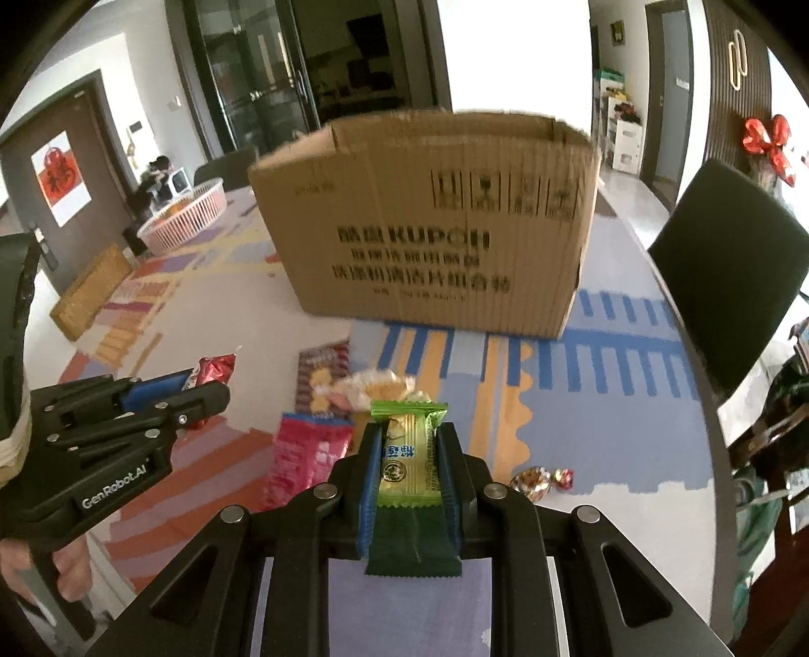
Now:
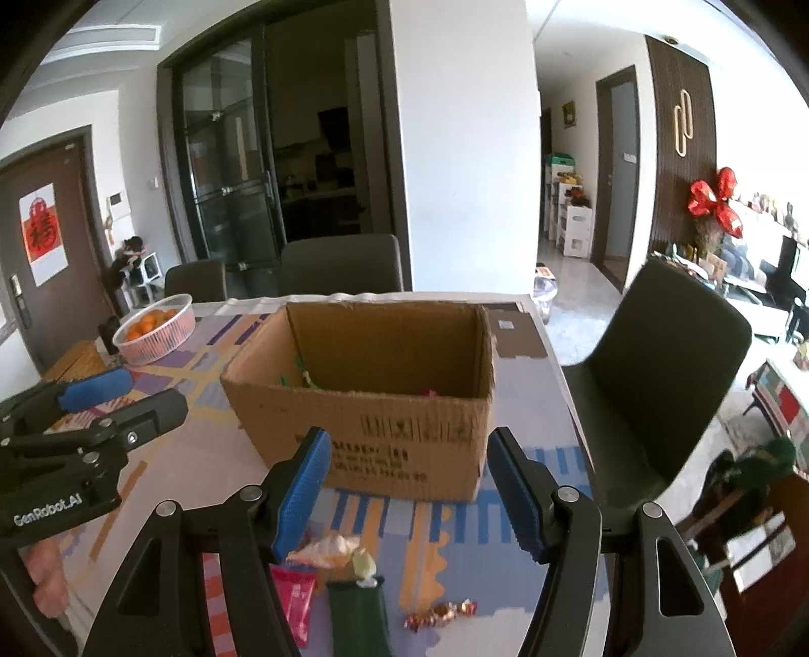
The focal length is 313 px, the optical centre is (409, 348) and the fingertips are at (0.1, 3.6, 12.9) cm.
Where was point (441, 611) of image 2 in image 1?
[531, 480]
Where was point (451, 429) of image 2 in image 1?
[552, 193]
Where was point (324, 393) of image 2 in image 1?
[385, 143]
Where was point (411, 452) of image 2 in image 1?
[494, 235]
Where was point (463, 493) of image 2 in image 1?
[551, 319]
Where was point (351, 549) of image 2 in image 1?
[404, 384]
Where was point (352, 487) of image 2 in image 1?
[407, 317]
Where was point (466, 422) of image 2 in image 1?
[572, 181]
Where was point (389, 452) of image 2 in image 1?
[465, 238]
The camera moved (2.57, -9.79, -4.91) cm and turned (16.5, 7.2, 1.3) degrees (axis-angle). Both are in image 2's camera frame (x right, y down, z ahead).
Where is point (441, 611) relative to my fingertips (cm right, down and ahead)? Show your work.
Same point in image 1: (531, 480)
Lens distortion: noticeable, but triangulation still works here
Without the rotation = (531, 480) rotated by (-16.5, -7.2, -1.3) degrees = (510, 592)
Parallax in x = 510 - 441 = 69 px
Pixels from centre = 510 - 409 = 101 px
Depth = (focal length * move right - pixels from centre * move ahead) / parallax = (313 * 2.57 - 101 * (-4.91)) / 69 = (804.41 - (-495.91)) / 69 = 1300.32 / 69 = 18.8 cm
Right of the camera: about 2.7 cm
Down from the camera: about 21.7 cm
Offset = (right, down, depth) - fingertips = (2.7, 21.7, 18.8) - (0.1, 3.6, 12.9) = (2.6, 18.1, 5.9) cm
Is that point where the fingertips would close? no
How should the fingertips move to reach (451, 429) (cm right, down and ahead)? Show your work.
Same point in image 1: (552, 193)
Lens distortion: too large to triangulate
Depth: about 21.5 cm
Right of the camera: about 3.0 cm
Down from the camera: about 5.8 cm
Offset = (right, down, depth) - fingertips = (3.0, 5.8, 21.5) - (0.1, 3.6, 12.9) = (2.9, 2.2, 8.6) cm
Is that point where the fingertips would close? no
